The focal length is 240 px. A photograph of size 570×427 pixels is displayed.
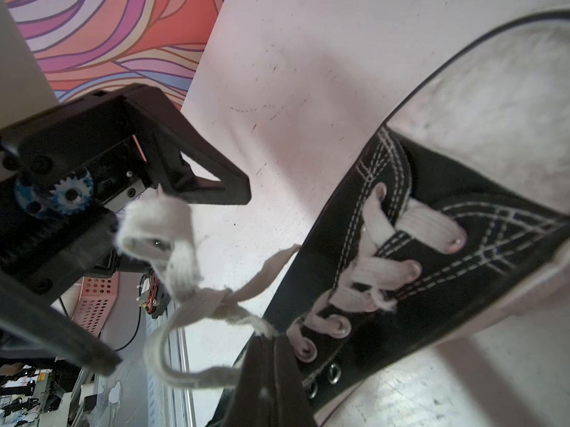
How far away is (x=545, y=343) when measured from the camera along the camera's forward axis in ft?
0.300

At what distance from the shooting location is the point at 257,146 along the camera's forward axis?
258mm

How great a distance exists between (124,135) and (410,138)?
0.149m

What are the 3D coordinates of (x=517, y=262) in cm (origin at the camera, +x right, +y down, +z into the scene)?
(7.0, 1.4, 7.6)

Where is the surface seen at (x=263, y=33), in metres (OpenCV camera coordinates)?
(-0.028, -0.212, 0.299)

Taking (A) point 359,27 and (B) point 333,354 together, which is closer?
(B) point 333,354

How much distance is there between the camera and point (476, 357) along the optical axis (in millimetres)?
104

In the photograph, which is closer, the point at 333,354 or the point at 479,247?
the point at 479,247

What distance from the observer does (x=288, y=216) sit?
0.661 feet

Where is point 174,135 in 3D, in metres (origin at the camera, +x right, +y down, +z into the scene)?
(-0.060, -0.040, 0.128)

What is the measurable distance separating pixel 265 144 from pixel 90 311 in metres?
0.664

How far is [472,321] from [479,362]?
0.031m

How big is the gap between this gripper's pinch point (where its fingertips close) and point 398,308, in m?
0.051

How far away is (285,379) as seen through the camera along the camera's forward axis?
0.070 metres

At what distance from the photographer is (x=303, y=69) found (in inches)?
8.85

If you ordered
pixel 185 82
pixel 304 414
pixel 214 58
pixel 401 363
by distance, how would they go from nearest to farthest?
pixel 304 414
pixel 401 363
pixel 214 58
pixel 185 82

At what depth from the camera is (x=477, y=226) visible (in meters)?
0.079

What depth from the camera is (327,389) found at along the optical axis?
0.113 m

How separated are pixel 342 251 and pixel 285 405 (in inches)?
2.98

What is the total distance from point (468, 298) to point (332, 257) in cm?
6.0

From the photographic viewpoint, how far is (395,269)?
0.086 m

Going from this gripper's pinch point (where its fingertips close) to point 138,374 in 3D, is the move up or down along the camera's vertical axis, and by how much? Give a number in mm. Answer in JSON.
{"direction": "down", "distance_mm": 200}

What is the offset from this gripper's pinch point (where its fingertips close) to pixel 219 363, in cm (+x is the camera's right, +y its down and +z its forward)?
(-6.1, 8.8, 13.9)

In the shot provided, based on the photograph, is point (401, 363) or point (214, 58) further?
point (214, 58)

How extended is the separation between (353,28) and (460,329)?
0.652 ft

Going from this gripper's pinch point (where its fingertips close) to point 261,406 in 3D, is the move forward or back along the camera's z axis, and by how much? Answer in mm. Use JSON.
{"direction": "back", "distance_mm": 34}

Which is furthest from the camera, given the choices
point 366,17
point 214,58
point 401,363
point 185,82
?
point 185,82
